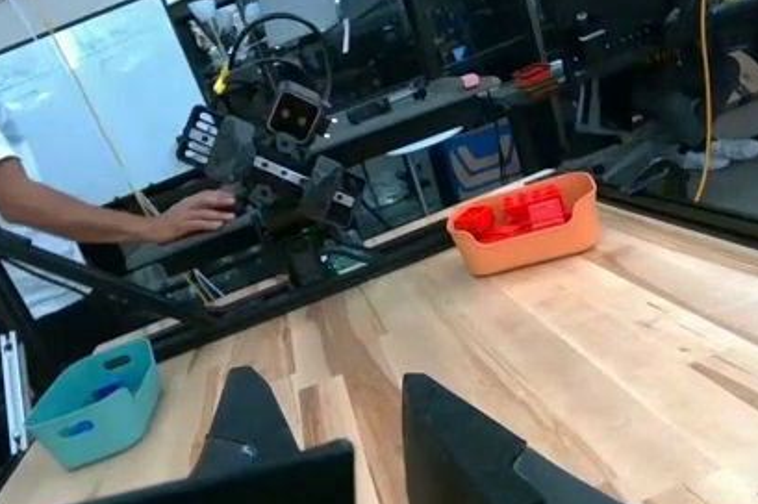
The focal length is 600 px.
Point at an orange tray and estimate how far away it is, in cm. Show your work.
Pixel: (555, 243)
Edge pixels: (456, 242), (595, 207)
Size in the image = √((595 − 456)² + (242 − 207)²) = 143 px
Actual size ≈ 14.0 cm
Distance = focal length × actual size / size in the image = 600 × 14.0 / 143 = 58.7 cm
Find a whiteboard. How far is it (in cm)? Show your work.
Pixel: (123, 50)
Edge pixels: (66, 26), (131, 187)
Size in the image = √((131 − 66)² + (187 − 26)²) = 174 px
Actual size ≈ 85.7 cm
Distance = focal length × actual size / size in the image = 600 × 85.7 / 174 = 295.5 cm
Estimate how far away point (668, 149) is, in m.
3.100
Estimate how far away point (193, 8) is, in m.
3.188
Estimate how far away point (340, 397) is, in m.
0.524
